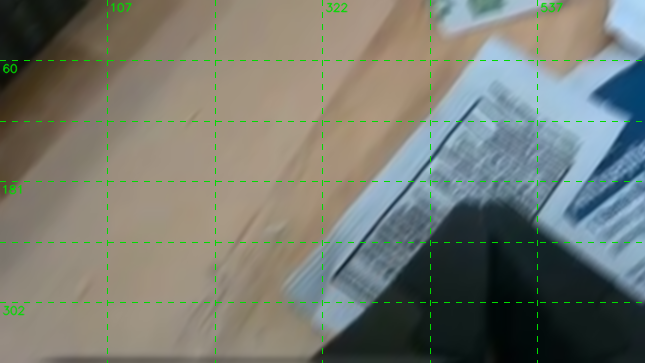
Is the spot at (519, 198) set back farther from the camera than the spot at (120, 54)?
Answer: No.
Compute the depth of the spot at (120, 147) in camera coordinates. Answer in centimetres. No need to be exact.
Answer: 13
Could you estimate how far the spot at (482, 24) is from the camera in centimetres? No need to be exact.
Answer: 13
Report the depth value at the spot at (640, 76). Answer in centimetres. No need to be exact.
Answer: 12
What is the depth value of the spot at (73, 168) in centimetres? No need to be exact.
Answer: 13
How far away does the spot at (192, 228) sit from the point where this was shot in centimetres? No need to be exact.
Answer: 12
